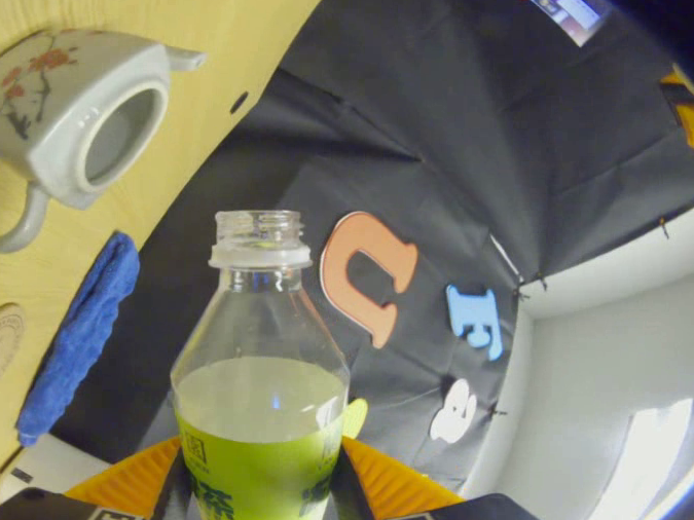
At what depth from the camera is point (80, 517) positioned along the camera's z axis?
0.038 m

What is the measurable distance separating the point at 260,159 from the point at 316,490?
2.376ft

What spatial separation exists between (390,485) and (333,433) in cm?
2.9

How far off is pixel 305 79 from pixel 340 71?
0.114 meters

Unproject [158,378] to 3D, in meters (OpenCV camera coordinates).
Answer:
(-0.328, 0.234, 0.498)

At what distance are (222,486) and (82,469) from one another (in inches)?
18.66

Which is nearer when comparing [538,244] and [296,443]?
[296,443]

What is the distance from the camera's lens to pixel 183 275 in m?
0.594

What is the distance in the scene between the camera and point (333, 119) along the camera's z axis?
803 millimetres

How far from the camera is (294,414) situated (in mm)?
87

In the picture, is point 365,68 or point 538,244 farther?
point 538,244

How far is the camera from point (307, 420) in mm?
89

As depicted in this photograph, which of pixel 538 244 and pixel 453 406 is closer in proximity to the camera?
pixel 453 406

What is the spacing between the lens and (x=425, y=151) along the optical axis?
37.40 inches

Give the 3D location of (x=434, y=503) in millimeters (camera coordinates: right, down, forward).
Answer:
(34, 80, 76)

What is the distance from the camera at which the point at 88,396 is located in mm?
414

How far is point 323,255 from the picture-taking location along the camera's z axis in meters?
0.747

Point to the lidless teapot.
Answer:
(61, 115)
